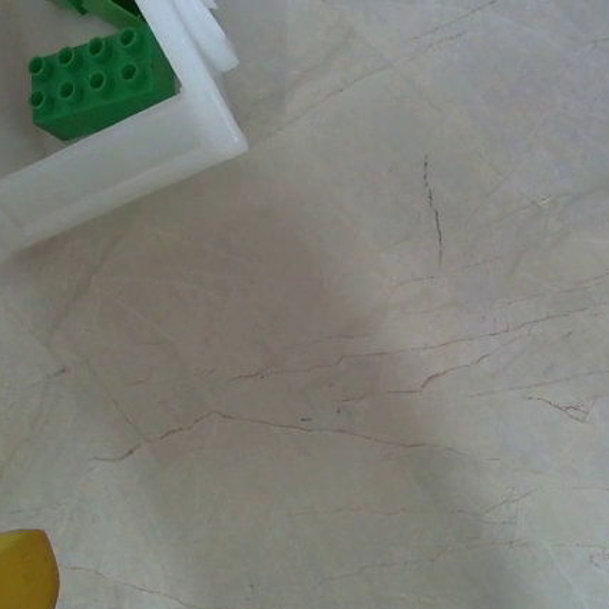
How far must the fingertips go to be at the green lego at 103,82? A rough figure will do.
23 cm, roughly.

